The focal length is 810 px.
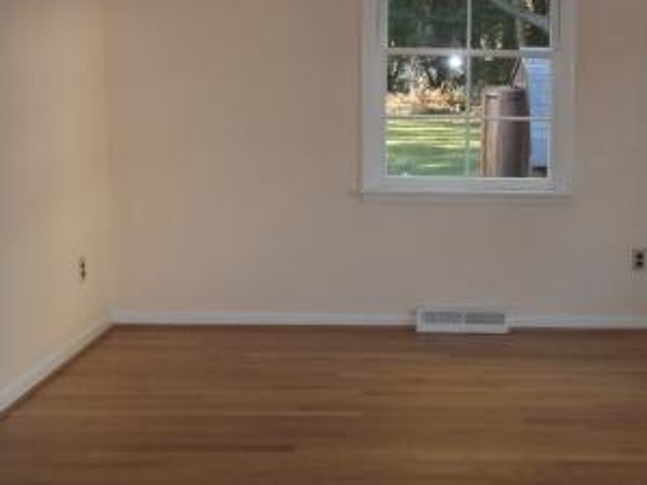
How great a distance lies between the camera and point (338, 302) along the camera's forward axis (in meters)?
4.33

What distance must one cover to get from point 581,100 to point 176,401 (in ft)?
7.64

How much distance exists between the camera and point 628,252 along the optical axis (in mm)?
4026

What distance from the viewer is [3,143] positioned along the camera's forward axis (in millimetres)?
3412

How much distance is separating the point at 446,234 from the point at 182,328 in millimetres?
1441

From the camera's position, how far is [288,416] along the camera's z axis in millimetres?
3320

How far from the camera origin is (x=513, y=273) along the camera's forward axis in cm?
416

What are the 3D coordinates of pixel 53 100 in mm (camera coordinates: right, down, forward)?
(-1164, -634, 3764)

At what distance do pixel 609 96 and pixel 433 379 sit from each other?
165 centimetres

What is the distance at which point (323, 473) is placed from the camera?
2.85m

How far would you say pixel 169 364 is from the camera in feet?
12.9

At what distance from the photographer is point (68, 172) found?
3950mm

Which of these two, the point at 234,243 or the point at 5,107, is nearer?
the point at 5,107

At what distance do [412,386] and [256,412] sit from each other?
66cm

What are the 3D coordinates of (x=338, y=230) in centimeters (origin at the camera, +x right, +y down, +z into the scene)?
(9, -7, 424)

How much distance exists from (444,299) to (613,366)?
97 centimetres

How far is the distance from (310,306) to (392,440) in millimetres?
1387

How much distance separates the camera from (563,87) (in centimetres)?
389

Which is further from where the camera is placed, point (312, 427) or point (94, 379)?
point (94, 379)

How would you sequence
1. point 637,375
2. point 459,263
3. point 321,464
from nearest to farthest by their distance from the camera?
point 321,464, point 637,375, point 459,263

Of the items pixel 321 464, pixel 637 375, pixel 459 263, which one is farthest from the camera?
pixel 459 263

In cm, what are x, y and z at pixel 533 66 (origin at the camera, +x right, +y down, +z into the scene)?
(106, -89, 394)
